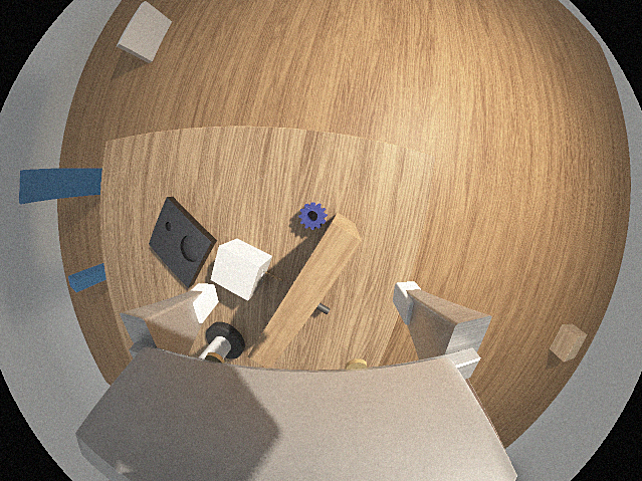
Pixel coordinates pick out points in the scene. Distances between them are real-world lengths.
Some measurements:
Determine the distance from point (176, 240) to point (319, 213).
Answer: 284mm
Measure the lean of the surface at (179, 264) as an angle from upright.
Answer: 90°
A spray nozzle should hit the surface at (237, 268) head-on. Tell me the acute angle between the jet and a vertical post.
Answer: 0°
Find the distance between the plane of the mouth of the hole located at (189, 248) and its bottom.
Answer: 9mm
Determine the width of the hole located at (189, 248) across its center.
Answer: 51mm
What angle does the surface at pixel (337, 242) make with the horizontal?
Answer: 0°
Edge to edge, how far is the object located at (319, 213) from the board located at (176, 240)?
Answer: 164mm
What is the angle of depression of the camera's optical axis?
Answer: 77°
